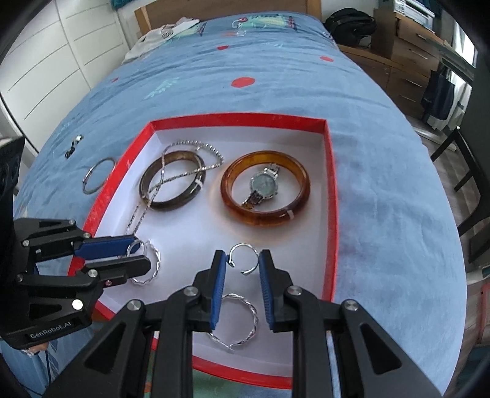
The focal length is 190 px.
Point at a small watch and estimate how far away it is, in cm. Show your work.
Location: (264, 187)
Endpoints: (253, 175), (268, 199)
Size in pixels = sqrt((268 - 253)**2 + (199 - 175)**2) = 28 px
Real size ~ 2.5 cm
Distance from the camera = focal length * real size / size in pixels = 190 * 2.5 / 28 = 17.0 cm
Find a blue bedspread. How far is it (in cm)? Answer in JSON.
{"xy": [400, 256], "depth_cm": 11.1}
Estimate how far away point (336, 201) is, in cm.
10.7
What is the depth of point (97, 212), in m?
0.146
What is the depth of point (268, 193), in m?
0.153
